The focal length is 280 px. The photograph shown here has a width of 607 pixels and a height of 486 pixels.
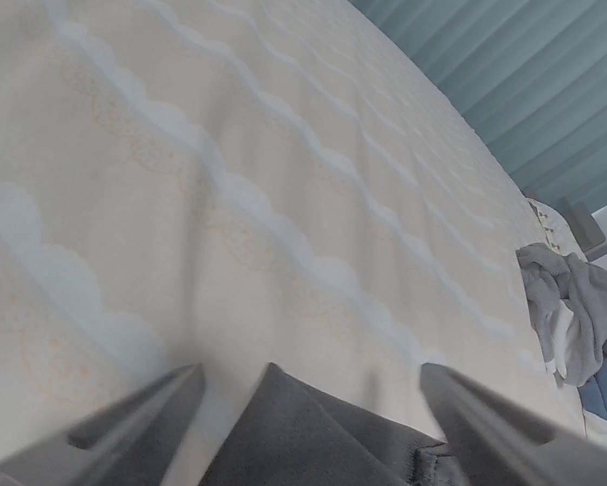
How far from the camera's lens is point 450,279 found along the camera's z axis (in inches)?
7.76

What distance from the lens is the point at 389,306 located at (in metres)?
0.142

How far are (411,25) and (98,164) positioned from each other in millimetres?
1453

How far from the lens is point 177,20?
0.492 feet

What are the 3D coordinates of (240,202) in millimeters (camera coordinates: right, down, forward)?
(-27, -17, 116)

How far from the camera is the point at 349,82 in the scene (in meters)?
0.273

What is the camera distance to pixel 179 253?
3.60 inches

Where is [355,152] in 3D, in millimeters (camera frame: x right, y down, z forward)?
(38, -66, 197)

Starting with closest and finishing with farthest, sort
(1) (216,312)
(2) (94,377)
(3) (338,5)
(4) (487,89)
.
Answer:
(2) (94,377)
(1) (216,312)
(3) (338,5)
(4) (487,89)

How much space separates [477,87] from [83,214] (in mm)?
1505

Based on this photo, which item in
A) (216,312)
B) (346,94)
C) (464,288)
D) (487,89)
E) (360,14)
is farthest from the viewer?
(487,89)

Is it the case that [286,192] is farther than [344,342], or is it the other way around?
[286,192]

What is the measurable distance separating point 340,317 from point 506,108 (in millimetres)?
1488

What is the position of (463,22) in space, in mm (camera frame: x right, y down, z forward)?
(704, -970, 910)

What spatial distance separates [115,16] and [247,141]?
0.398ft

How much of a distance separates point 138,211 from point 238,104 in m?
0.090

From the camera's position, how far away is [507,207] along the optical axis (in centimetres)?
51.2

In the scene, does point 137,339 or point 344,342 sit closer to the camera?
point 137,339

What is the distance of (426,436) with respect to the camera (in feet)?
0.362

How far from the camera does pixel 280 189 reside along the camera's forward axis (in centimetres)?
13.4

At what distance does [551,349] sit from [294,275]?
1.255 feet

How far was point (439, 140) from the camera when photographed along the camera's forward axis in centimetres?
39.6
